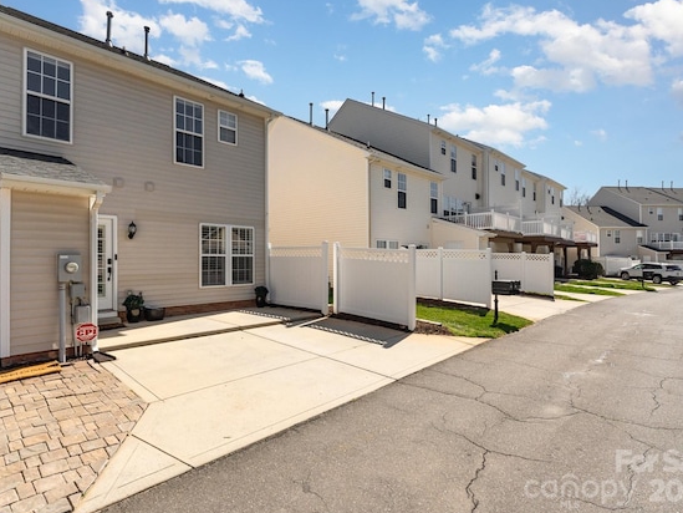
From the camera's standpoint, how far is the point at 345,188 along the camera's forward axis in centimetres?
1777

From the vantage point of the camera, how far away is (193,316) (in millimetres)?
10486

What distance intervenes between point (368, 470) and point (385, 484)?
25 centimetres

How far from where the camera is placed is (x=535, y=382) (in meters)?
5.97

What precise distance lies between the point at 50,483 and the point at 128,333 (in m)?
5.49

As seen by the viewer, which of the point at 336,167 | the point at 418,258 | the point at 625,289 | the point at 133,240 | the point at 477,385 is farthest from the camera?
the point at 625,289

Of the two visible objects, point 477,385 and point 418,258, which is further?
point 418,258

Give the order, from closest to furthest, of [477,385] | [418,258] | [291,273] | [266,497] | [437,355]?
1. [266,497]
2. [477,385]
3. [437,355]
4. [291,273]
5. [418,258]

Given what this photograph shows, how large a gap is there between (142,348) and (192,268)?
3741 mm

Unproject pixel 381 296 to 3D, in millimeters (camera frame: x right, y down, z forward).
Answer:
(1007, 1019, 10144)

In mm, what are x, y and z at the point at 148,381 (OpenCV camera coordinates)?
(-2733, 1773, 5743)

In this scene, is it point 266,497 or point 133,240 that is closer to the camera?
point 266,497

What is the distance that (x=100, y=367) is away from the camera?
20.6 ft

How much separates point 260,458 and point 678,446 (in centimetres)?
410

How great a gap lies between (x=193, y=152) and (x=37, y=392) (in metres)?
7.51

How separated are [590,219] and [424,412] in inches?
1854

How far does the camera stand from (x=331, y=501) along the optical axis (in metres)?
3.10

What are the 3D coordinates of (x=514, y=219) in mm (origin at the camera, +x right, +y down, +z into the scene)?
(10422, -2212, 24154)

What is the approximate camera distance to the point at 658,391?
18.4 feet

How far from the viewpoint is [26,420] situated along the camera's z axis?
440cm

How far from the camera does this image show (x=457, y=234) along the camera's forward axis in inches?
809

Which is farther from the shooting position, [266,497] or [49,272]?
[49,272]

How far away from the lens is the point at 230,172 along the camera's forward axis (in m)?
12.0
